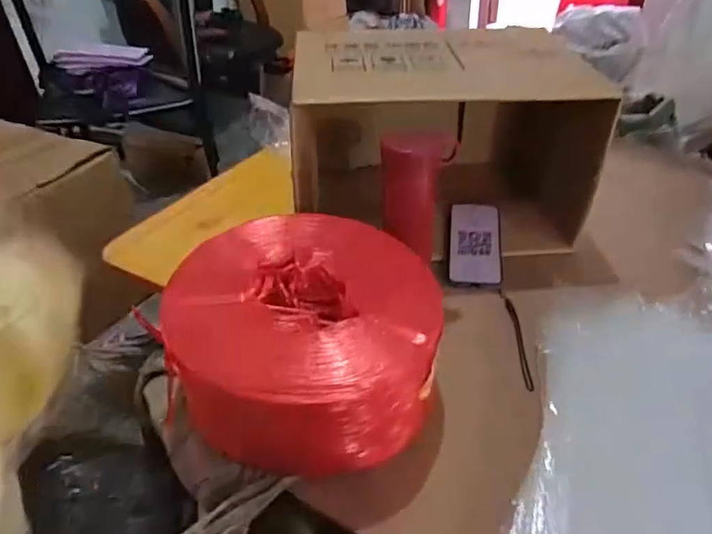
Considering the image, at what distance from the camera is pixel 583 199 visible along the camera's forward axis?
77.0cm

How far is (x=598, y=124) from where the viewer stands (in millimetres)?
720

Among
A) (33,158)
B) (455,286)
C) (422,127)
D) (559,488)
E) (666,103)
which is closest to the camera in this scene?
(559,488)

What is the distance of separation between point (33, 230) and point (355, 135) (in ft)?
3.287

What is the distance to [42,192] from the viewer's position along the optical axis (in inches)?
60.09

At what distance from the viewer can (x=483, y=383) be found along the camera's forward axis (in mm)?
625

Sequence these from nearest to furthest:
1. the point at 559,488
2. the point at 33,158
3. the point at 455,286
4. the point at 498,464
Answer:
the point at 559,488 < the point at 498,464 < the point at 455,286 < the point at 33,158

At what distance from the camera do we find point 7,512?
58.3 centimetres

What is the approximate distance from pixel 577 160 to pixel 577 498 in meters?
0.490

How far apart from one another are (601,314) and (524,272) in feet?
0.662

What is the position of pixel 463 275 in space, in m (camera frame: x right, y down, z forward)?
(0.156, 0.013, 0.769)

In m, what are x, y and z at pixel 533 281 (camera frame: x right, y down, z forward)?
(0.278, 0.022, 0.821)

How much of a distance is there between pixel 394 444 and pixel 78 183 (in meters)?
1.372

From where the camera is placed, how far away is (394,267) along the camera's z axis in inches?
23.37

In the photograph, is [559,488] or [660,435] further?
[660,435]

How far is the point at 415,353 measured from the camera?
1.669 ft

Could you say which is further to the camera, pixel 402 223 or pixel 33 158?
pixel 33 158

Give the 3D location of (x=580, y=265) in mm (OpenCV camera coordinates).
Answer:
(337, -3, 785)

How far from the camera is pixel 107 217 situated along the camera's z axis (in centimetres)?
169.7

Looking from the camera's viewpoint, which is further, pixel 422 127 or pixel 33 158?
pixel 33 158

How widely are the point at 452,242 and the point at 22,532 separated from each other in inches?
24.39

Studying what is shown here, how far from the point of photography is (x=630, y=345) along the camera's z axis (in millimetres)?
616

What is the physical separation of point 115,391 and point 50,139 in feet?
3.932
